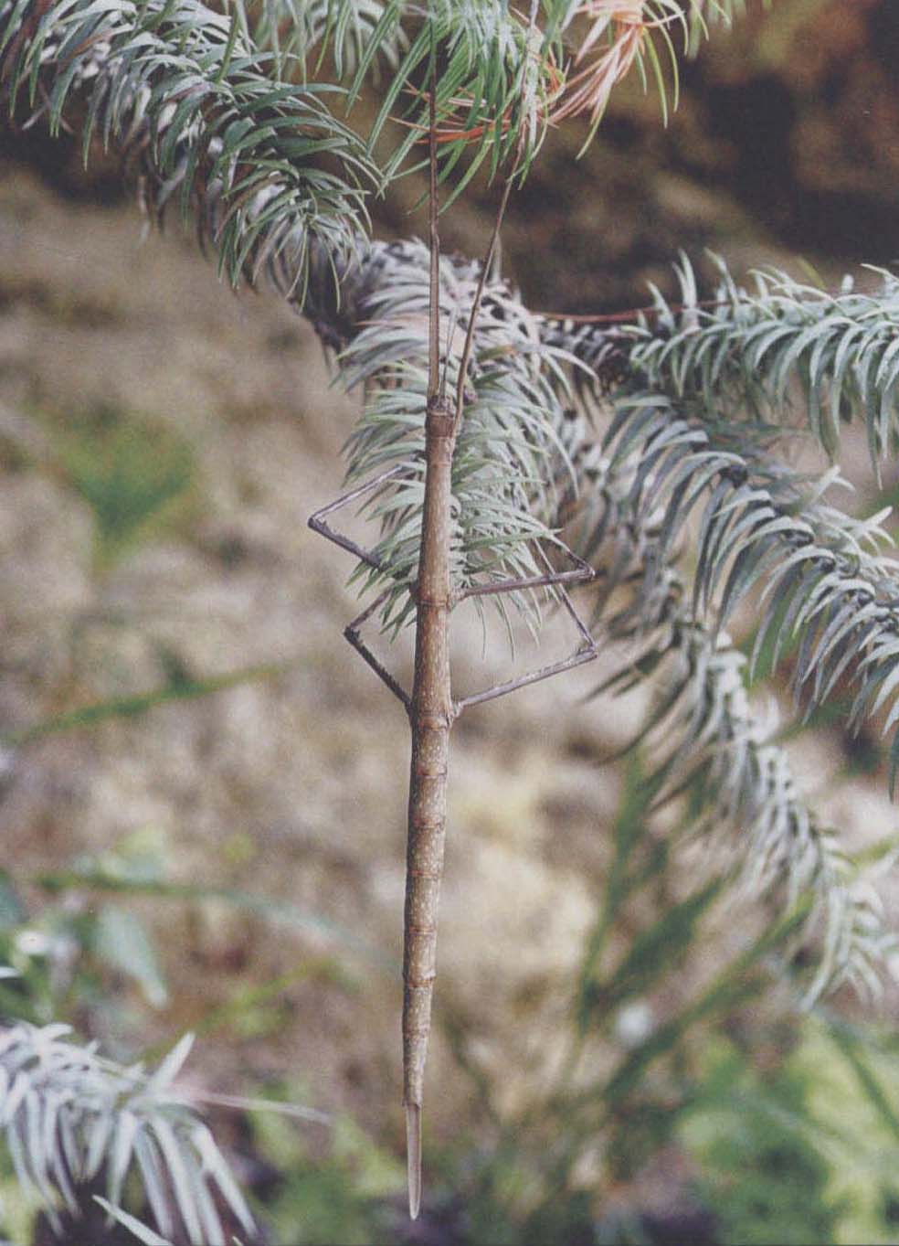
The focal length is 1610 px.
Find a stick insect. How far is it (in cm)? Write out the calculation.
Position in the image: (431, 659)
Opposite edges: (414, 1218), (431, 58)
Size in the image = √((431 − 414)² + (1218 − 58)²) = 1160 px
Physical size ≈ 19.6 cm
Distance = focal length × physical size / size in the image = 1610 × 19.6 / 1160 = 27.2 cm
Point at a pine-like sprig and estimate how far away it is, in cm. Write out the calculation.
Position in the image: (723, 745)
Opposite edges: (573, 452), (861, 989)
Size in the image = √((861 − 573)² + (989 − 452)²) = 609 px
Physical size ≈ 11.7 cm
Distance = focal length × physical size / size in the image = 1610 × 11.7 / 609 = 30.9 cm
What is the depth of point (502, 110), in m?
0.252
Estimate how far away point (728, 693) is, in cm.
30.9
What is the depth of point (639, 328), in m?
0.288
